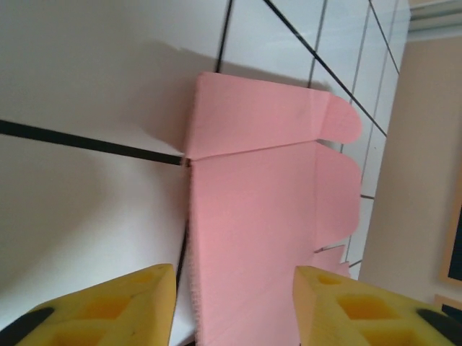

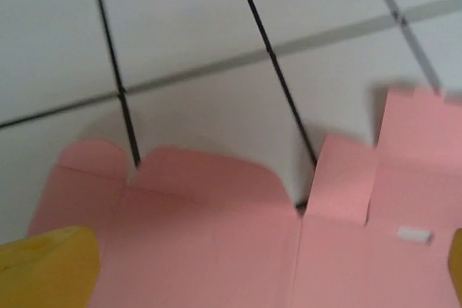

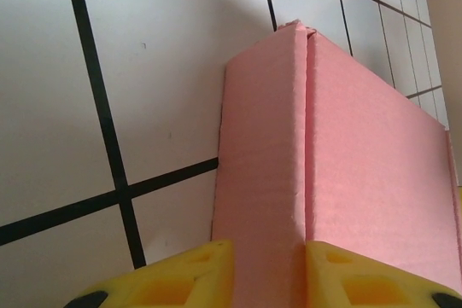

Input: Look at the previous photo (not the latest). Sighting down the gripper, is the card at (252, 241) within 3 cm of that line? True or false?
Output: false
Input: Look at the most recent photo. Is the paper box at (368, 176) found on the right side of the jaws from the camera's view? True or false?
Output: true
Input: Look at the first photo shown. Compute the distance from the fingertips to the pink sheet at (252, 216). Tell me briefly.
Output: I estimate 8.4 cm.
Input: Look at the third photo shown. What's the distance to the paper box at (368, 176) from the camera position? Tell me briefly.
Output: 12.8 cm.
